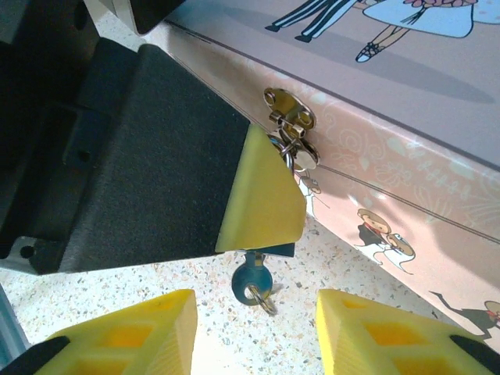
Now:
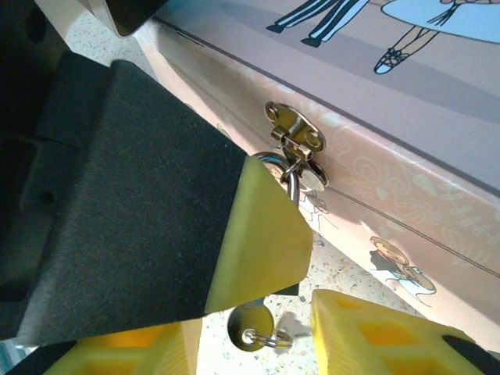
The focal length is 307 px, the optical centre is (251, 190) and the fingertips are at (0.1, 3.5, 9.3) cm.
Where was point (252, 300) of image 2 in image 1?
[254, 249]
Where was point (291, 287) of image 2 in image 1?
[286, 245]
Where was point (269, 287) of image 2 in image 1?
[268, 239]
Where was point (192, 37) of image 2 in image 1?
[200, 36]
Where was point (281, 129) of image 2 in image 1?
[278, 112]
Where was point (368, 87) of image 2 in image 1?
[350, 72]
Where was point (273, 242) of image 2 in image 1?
[271, 196]
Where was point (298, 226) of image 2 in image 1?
[293, 187]
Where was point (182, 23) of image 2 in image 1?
[191, 25]
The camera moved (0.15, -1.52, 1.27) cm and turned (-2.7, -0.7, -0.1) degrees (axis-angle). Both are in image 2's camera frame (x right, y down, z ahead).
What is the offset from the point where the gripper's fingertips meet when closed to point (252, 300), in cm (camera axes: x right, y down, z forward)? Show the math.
In image 1: (254, 249)
Lens distortion: small
With the camera's turn undone = (254, 249) rotated by (2.7, 0.7, 0.1) degrees = (258, 234)
Shift in y = 234 - 300 = -66 px
Pixels from centre = 234 - 190 = 44 px
Depth = (focal length · move down - pixels from centre · move ahead) / shift = (307 · (-1.52) - 44 · 1.27) / (-66) = (-466.64 - 55.88) / (-66) = -522.52 / (-66) = 7.9 cm
Right of the camera = (x - centre x) · depth / focal length = (252 - 251) · 7.9 / 307 = 0.0 cm
Down from the camera = (y - centre y) · depth / focal length = (300 - 190) · 7.9 / 307 = 2.8 cm
Offset = (right, down, depth) - fingertips = (0.0, 2.8, 7.9) - (0.1, 3.5, 9.3) = (-0.1, -0.7, -1.4) cm
If I closed now, would that point be between the fingertips? maybe
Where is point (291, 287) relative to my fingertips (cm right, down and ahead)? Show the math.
In image 1: (286, 245)
Lens distortion: small
With the camera's turn undone = (286, 245) rotated by (2.7, 0.7, 0.1) degrees = (289, 230)
Shift in y = 230 - 287 = -57 px
Pixels from centre = 230 - 190 = 40 px
Depth = (focal length · move down - pixels from centre · move ahead) / shift = (307 · (-1.52) - 40 · 1.27) / (-57) = (-466.64 - 50.8) / (-57) = -517.44 / (-57) = 9.1 cm
Right of the camera = (x - centre x) · depth / focal length = (291 - 251) · 9.1 / 307 = 1.2 cm
Down from the camera = (y - centre y) · depth / focal length = (287 - 190) · 9.1 / 307 = 2.9 cm
Offset = (right, down, depth) - fingertips = (1.2, 2.9, 9.1) - (0.1, 3.5, 9.3) = (1.1, -0.6, -0.2) cm
If I closed now, would that point be between the fingertips? yes
